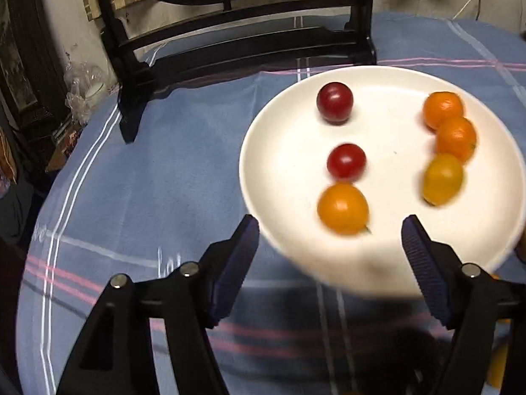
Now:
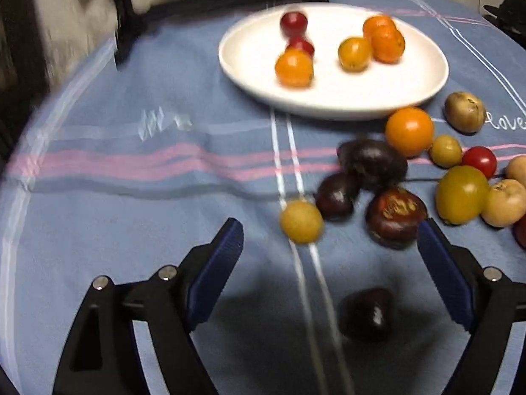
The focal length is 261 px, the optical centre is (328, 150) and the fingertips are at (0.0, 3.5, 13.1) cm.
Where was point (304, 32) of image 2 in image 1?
[349, 117]
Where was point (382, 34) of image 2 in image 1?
[453, 133]
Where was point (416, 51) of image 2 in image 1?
[492, 154]
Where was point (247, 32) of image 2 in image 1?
[276, 119]
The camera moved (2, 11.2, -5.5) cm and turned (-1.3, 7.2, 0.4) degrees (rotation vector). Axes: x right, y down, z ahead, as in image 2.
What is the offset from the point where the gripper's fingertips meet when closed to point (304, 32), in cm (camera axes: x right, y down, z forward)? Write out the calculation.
In image 1: (349, 117)
Lens distortion: too large to triangulate
Estimated depth ≈ 31.7 cm
Right of the camera ≈ -3.2 cm
Down from the camera ≈ -15.4 cm
Offset = (right, down, depth) - fingertips = (-3.2, -15.4, 31.7) - (0.0, 3.5, 13.1) = (-3.2, -18.9, 18.6) cm
If I closed now, would that point be between the fingertips? no
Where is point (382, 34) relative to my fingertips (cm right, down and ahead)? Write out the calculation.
In image 1: (453, 133)
Lens distortion: too large to triangulate
Estimated depth ≈ 27.2 cm
Right of the camera ≈ 6.1 cm
Down from the camera ≈ -13.2 cm
Offset = (right, down, depth) - fingertips = (6.1, -13.2, 27.2) - (0.0, 3.5, 13.1) = (6.1, -16.7, 14.1) cm
If I closed now, would that point be between the fingertips? no
